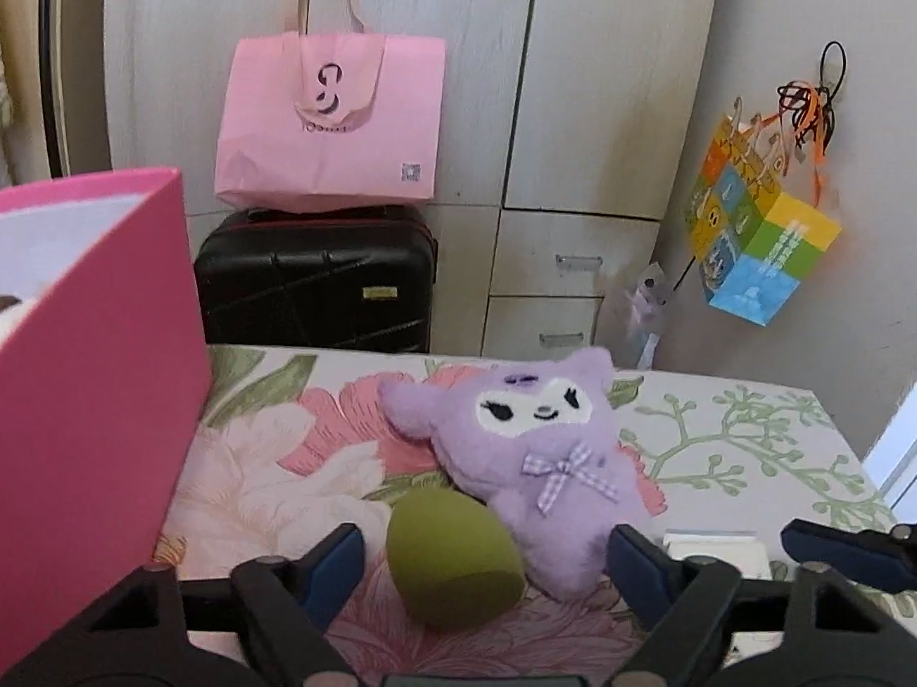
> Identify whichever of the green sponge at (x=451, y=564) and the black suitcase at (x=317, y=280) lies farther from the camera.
The black suitcase
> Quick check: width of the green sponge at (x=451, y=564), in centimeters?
3.9 cm
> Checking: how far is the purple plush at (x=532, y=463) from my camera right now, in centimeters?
18.7 cm
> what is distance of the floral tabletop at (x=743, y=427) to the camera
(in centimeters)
27.3 cm
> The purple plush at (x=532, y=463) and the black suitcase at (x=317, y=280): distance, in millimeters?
574 mm
